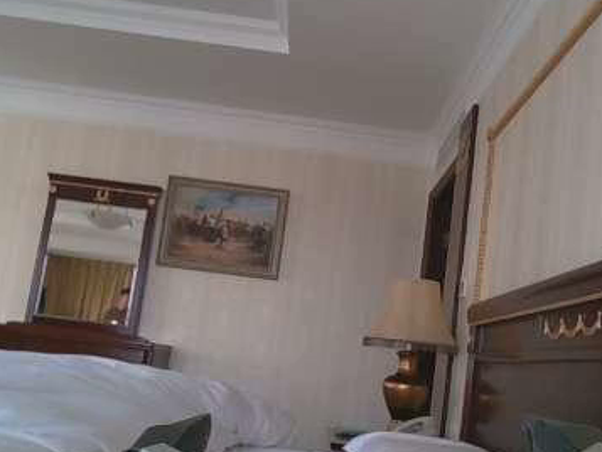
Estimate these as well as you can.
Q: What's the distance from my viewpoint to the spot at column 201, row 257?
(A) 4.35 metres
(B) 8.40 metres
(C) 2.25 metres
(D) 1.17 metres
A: A
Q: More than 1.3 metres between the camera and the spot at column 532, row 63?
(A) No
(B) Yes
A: B
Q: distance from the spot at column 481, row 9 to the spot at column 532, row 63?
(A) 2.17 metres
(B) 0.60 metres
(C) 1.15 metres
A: B
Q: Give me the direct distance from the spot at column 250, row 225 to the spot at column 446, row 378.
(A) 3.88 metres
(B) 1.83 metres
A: B
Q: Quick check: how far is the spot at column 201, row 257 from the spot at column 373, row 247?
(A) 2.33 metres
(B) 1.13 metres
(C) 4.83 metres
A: B
